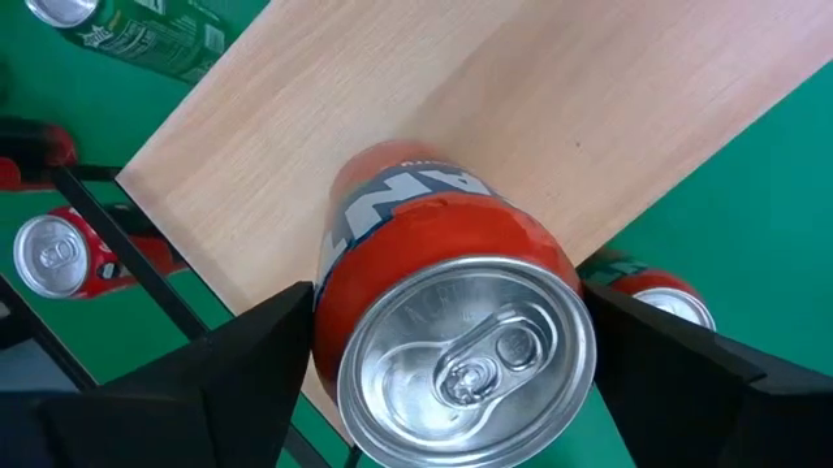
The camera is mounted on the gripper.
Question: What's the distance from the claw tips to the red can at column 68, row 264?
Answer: 28.5 centimeters

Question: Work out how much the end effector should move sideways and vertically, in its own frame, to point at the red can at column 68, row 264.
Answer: 23.5 centimeters left; 6.0 centimeters down

